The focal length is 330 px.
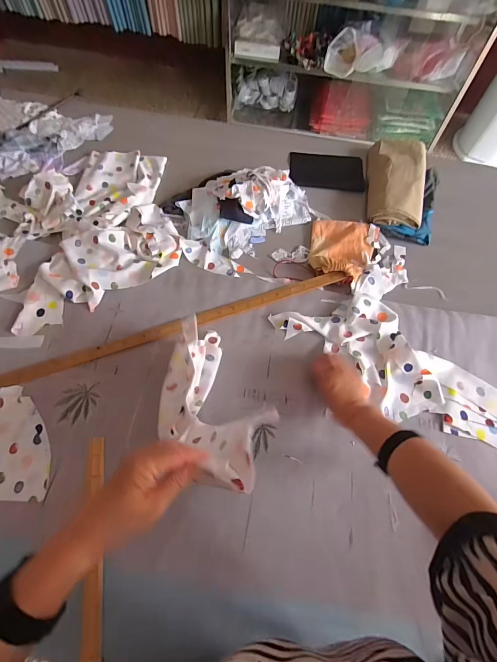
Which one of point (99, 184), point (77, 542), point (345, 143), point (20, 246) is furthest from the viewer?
point (345, 143)

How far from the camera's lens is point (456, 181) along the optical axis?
3.762 feet

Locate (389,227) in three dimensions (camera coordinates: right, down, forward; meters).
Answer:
(0.354, -0.258, 0.831)

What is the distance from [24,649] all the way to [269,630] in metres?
0.339

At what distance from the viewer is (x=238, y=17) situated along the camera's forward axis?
2.035m

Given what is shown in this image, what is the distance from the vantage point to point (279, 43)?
199.2cm

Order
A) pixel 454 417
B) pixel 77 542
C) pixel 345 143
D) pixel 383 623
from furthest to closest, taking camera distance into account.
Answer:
1. pixel 345 143
2. pixel 454 417
3. pixel 383 623
4. pixel 77 542

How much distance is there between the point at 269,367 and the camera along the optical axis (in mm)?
667

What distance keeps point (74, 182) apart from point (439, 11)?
2.241 meters

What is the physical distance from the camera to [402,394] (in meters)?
0.657

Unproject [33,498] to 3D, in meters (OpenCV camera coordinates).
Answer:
(-0.357, 0.278, 0.552)

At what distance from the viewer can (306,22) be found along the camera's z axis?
211.1 centimetres

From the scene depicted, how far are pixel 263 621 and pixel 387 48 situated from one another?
8.980ft

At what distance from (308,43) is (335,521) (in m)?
2.459

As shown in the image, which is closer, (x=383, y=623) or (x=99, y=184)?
(x=383, y=623)

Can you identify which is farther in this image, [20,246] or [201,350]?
[20,246]

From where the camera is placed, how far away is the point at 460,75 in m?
1.908

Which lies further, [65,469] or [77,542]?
[65,469]

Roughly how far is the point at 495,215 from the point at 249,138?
2.667 feet

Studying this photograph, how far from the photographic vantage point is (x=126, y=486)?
0.325m

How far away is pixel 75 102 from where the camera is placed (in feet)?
3.510

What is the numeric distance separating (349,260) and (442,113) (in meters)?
1.982

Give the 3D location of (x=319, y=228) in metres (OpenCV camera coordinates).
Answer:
(0.180, -0.259, 0.840)
